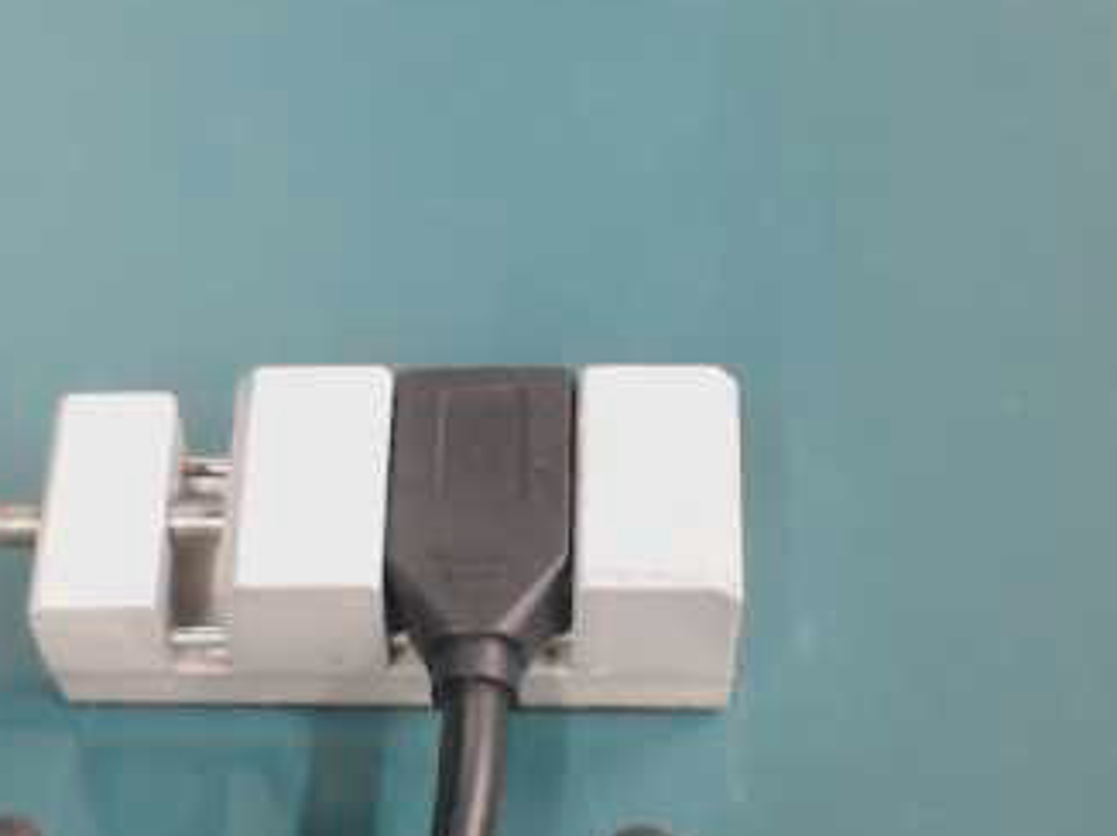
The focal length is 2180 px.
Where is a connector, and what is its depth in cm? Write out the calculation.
Position in the image: (481, 471)
Edge pixels: (389, 530), (570, 535)
Apparent size = √((570 − 389)² + (535 − 530)²) = 181 px
True size ≈ 1.5 cm
Distance = focal length × true size / apparent size = 2180 × 1.5 / 181 = 18.1 cm
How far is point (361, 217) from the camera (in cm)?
23.4
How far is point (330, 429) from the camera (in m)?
0.19
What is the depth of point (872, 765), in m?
0.20
